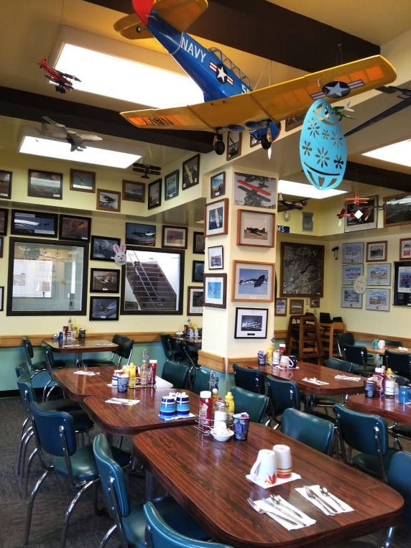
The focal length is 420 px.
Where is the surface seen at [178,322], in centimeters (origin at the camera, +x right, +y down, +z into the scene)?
(-46, 82, 717)

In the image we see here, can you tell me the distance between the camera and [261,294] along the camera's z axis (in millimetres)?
4613

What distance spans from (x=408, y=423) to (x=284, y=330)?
213 inches

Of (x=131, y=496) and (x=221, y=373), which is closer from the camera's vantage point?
(x=131, y=496)

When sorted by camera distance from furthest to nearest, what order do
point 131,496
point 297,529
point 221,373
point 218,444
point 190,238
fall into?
1. point 190,238
2. point 221,373
3. point 131,496
4. point 218,444
5. point 297,529

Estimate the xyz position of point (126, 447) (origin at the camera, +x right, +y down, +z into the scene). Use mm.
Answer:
(-783, 1722, 4182)

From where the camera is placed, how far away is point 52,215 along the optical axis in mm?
6260

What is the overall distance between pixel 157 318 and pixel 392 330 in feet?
13.0

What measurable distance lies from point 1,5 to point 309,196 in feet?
14.7

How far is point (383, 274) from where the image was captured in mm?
7280

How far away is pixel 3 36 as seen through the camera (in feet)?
10.00

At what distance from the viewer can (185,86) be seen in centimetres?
328

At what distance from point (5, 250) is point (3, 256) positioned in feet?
0.29

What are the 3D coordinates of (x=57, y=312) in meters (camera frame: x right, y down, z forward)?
(-2.23, 0.58, 6.28)

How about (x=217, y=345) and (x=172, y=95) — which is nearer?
(x=172, y=95)

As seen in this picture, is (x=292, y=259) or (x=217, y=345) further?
(x=292, y=259)

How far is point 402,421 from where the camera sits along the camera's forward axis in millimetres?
2798

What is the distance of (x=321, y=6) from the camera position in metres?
2.59

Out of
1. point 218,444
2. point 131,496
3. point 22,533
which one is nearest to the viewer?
point 218,444

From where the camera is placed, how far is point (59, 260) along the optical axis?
20.9ft

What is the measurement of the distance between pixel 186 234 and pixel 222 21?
4844 mm

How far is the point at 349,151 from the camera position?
12.8 ft

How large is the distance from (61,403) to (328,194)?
4.60m
